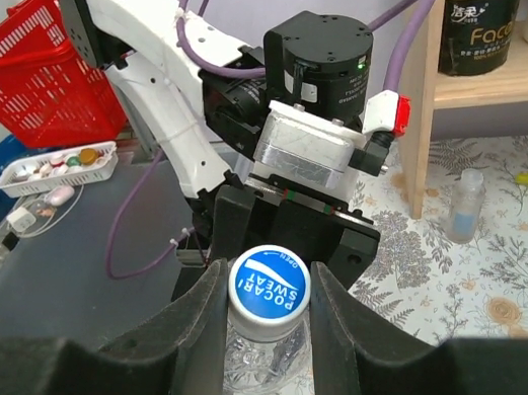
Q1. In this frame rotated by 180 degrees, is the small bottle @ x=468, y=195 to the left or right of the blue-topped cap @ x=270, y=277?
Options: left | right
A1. left

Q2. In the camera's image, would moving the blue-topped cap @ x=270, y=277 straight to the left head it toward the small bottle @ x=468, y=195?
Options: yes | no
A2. no

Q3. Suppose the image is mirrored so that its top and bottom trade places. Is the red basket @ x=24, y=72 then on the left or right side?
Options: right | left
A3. left

